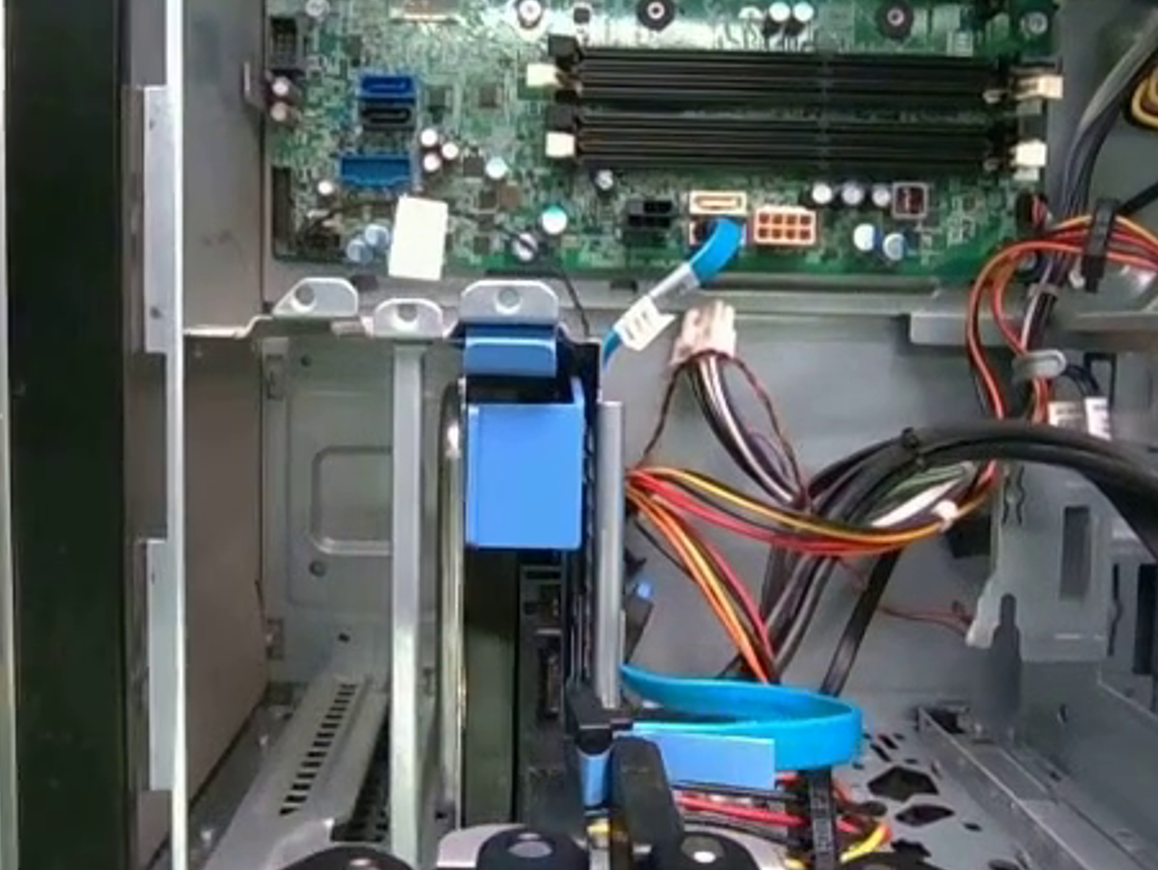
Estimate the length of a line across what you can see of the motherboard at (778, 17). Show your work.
True size: about 24.6 cm
Opposite edges: (272, 12), (1054, 21)
Size in the image = sqrt((1054 - 272)^2 + (21 - 12)^2) = 782 px
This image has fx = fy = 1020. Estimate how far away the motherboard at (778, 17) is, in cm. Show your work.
Distance from the camera = focal length * true size / size in the image = 1020 * 24.6 / 782 = 32.1 cm
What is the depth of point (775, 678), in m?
0.273
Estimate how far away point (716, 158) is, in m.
0.317
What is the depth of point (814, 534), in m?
0.272
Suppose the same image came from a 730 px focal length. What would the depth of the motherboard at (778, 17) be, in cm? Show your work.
Distance from the camera = focal length * true size / size in the image = 730 * 24.6 / 782 = 23.0 cm
